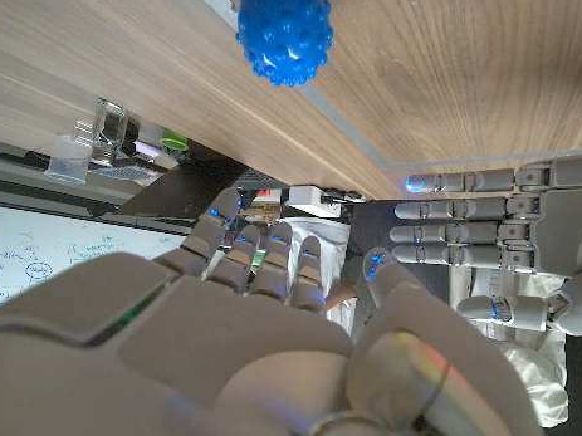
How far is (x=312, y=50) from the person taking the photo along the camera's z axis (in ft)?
0.567

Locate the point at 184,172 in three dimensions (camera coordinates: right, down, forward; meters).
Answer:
(-0.255, -0.101, 0.717)

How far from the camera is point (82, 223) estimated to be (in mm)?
1644

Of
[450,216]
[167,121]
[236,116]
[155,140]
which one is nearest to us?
[450,216]

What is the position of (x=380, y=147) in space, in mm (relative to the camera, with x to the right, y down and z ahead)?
(134, -96, 403)

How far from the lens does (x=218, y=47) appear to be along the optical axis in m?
0.260

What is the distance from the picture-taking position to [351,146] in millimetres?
415

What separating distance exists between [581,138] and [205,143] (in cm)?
52.6

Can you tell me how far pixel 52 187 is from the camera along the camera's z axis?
156.6 cm

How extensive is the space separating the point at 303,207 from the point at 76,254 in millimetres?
1517

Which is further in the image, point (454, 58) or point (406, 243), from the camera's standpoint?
point (406, 243)

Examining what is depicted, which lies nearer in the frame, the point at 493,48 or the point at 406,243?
the point at 493,48

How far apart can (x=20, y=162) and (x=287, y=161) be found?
1523 millimetres

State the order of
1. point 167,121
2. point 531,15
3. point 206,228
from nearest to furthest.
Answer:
1. point 206,228
2. point 531,15
3. point 167,121

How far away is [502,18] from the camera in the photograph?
7.02 inches

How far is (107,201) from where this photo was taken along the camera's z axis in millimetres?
1740

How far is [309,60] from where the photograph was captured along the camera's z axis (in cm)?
17.8

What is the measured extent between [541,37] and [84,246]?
1.973 m

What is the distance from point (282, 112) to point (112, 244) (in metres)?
1.752

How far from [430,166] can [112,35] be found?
1.396 feet

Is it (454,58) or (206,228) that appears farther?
(454,58)

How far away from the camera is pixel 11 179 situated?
146.4cm

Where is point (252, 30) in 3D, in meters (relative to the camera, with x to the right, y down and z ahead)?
(-0.021, -0.099, 0.166)
